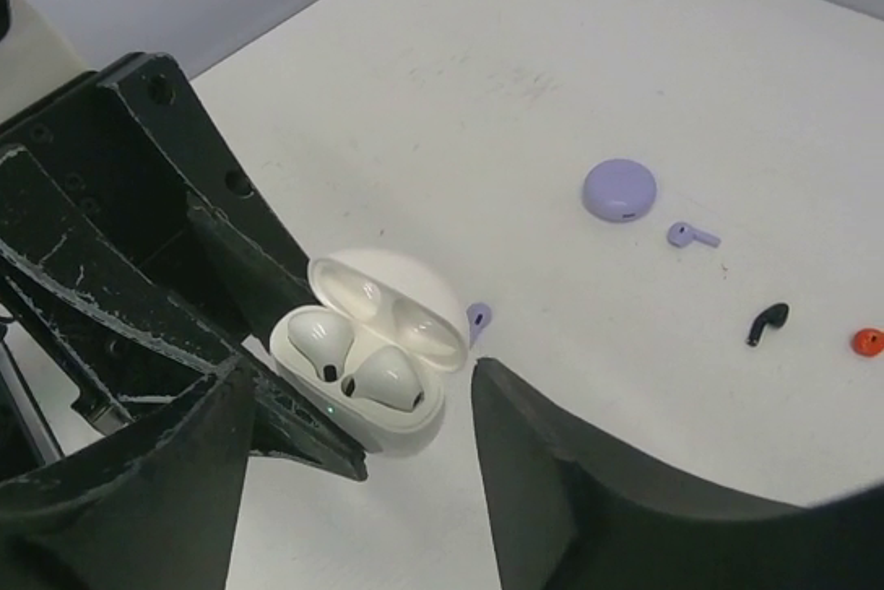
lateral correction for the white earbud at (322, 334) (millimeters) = left 10
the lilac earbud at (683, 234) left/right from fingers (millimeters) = right 213
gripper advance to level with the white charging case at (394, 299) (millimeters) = 16
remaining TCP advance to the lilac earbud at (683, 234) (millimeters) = 222
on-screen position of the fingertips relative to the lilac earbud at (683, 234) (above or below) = below
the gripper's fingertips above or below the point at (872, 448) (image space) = above
